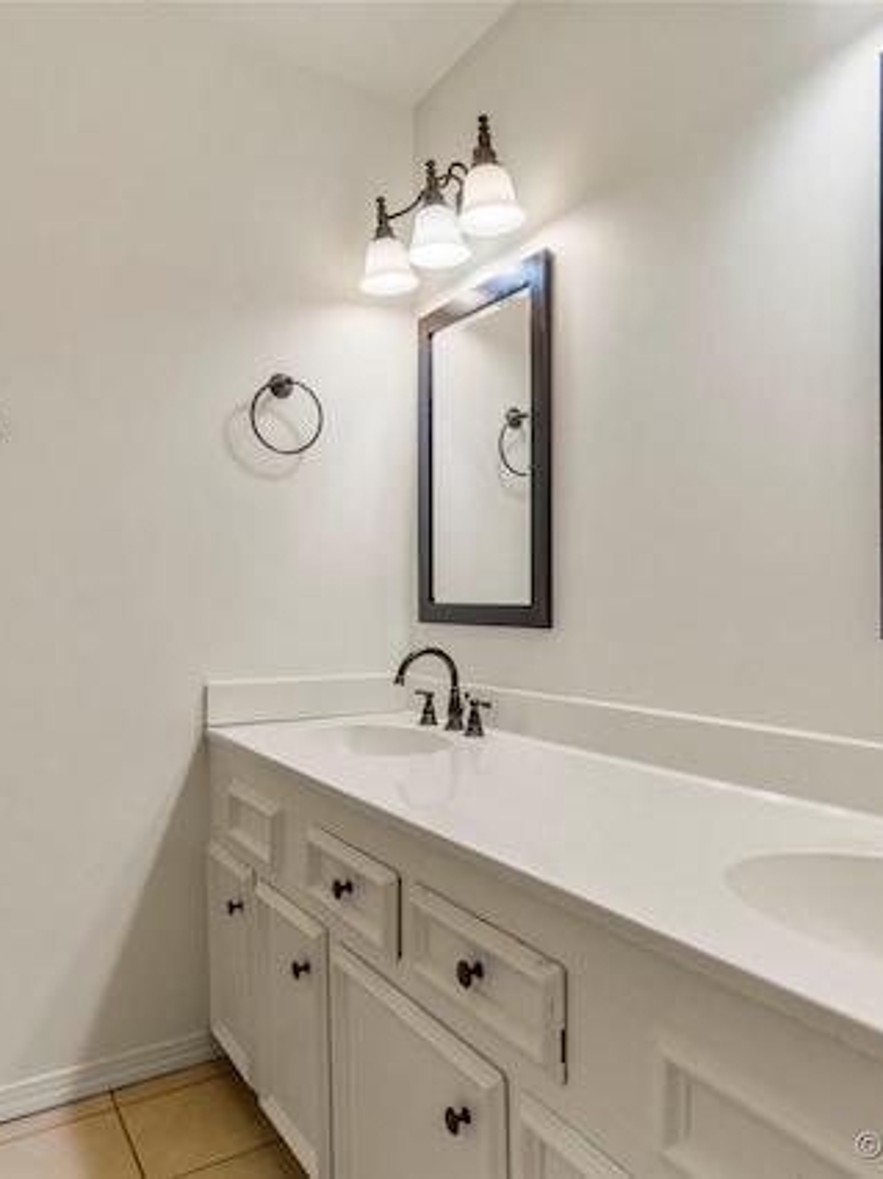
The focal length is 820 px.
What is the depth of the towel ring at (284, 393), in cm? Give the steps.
Edges: (285, 373), (285, 457)
Physical span ≈ 21.4 cm
Span in the image = 457 − 373 = 84 px
Distance = focal length × physical span / span in the image = 820 × 21.4 / 84 = 208.9 cm
